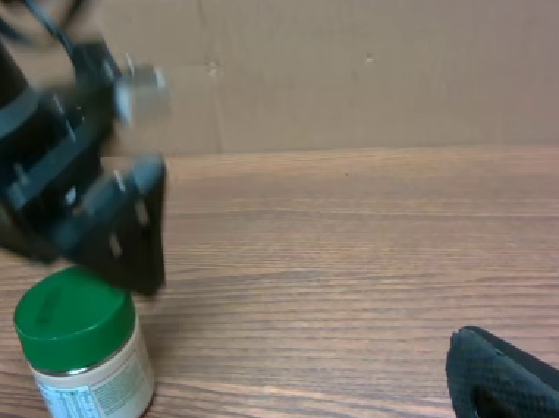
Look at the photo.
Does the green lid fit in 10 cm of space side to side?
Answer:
Yes.
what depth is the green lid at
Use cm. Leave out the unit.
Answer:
26.3
